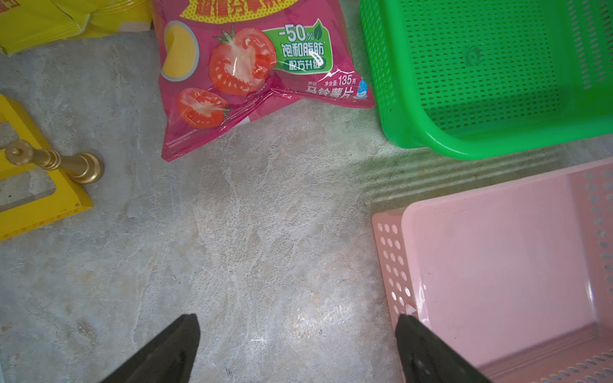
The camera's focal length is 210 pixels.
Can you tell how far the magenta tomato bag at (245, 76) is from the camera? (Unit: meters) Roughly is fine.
0.17 m
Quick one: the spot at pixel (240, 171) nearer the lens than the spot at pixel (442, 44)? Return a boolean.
true
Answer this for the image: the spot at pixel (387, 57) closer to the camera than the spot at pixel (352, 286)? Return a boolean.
true
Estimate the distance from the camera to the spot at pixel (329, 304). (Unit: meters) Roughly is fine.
0.25 m
